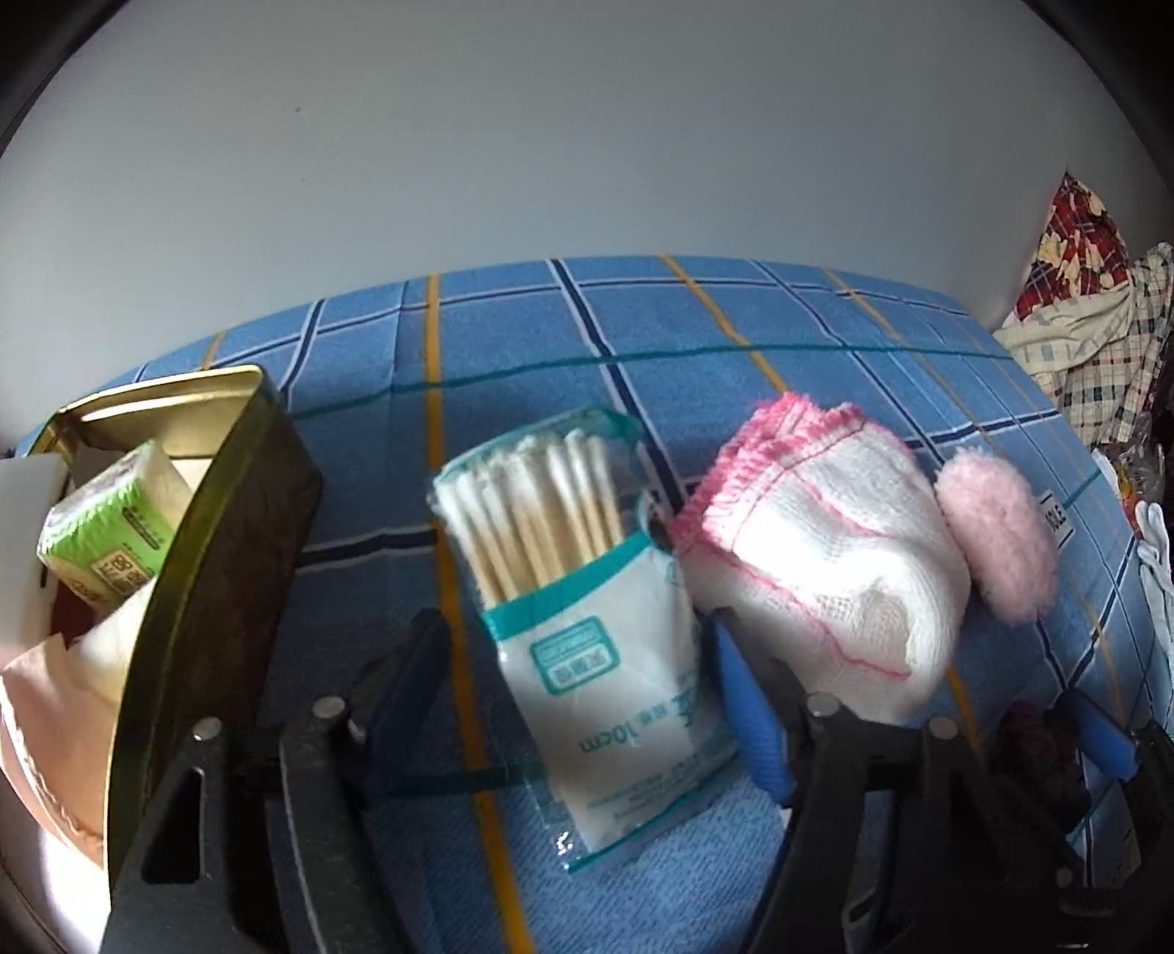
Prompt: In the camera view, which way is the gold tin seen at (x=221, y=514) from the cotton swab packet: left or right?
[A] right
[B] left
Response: B

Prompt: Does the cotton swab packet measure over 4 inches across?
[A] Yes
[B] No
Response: B

